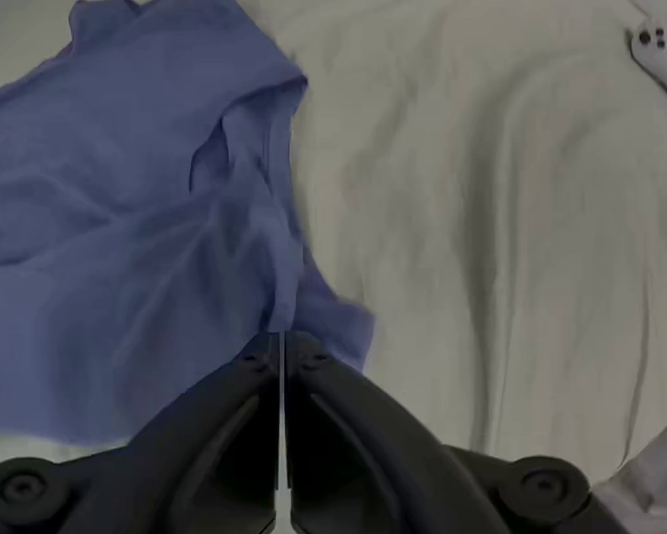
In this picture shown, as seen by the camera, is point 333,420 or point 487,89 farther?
point 487,89

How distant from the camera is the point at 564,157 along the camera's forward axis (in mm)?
217

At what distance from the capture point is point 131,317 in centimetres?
19.0

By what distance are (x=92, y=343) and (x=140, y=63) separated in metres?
0.249

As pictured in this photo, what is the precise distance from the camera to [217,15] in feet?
0.909

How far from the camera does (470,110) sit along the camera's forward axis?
0.235 m

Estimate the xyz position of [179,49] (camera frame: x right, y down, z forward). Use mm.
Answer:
(-134, -189, 267)

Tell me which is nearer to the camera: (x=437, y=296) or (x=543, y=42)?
(x=437, y=296)

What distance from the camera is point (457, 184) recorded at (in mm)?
214

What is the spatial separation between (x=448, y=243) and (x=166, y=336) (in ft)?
0.526

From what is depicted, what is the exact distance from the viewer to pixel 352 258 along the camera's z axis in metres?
0.201

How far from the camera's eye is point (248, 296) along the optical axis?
18.3 centimetres

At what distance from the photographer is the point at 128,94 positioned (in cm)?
25.3

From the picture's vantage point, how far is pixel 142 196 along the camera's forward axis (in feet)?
0.718

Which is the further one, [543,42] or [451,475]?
[543,42]

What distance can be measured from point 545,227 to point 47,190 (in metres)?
0.349

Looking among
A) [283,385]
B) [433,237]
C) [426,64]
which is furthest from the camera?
[426,64]

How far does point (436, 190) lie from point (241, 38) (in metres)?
0.210

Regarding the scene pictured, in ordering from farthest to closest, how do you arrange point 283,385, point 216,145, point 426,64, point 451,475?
point 426,64, point 216,145, point 283,385, point 451,475

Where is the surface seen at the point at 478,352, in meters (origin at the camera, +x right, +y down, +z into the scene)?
(0.073, 0.045, 0.178)

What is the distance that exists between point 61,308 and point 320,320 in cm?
16.0

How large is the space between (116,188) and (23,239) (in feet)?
0.297

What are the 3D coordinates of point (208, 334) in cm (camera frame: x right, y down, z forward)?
(-6.2, 3.6, 18.2)
